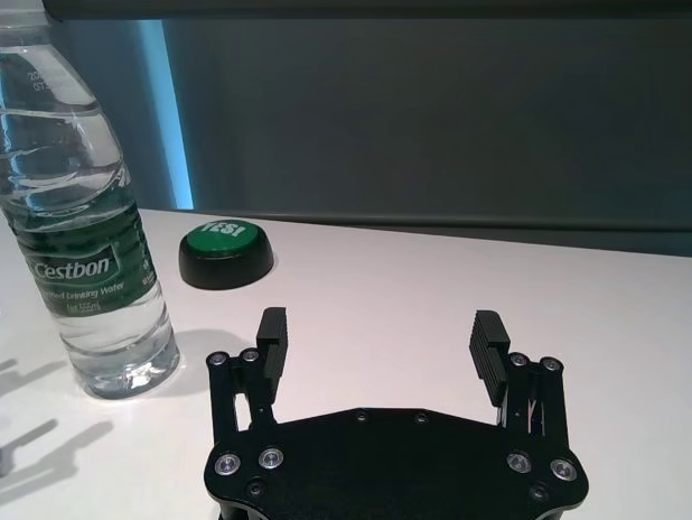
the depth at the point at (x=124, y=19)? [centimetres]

The camera is 61.1 centimetres from the point at (x=124, y=19).

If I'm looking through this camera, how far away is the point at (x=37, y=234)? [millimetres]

It's 219 millimetres away.

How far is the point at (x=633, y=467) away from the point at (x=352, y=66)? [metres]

About 0.574 metres apart.

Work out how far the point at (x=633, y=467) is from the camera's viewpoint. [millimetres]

About 227 millimetres.

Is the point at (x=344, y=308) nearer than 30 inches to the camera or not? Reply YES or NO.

YES

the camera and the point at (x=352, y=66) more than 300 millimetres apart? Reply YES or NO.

YES

